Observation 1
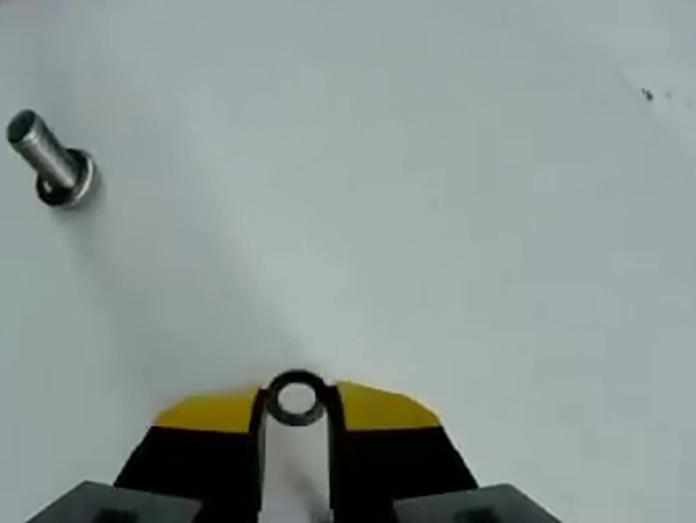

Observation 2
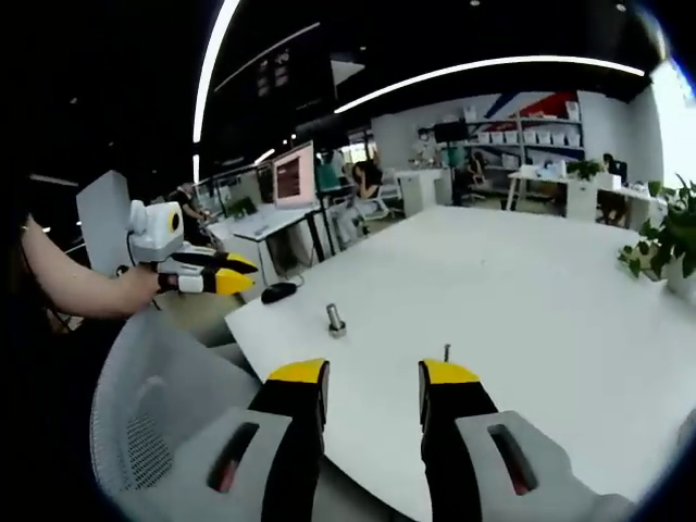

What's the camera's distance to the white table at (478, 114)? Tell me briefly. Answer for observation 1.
That's 25.7 centimetres.
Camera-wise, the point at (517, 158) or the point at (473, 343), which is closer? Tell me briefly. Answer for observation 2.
That would be the point at (473, 343).
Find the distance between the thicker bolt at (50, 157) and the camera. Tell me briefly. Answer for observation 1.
Close to 16.8 centimetres.
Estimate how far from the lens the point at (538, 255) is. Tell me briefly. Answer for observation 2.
Approximately 54.6 centimetres.
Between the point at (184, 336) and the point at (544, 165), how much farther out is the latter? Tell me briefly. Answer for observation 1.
by 5.5 centimetres
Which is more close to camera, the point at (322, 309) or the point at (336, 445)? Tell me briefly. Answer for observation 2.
The point at (336, 445) is nearer.
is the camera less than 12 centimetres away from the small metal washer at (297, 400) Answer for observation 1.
nope
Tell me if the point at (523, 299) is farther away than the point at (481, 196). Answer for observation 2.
nope
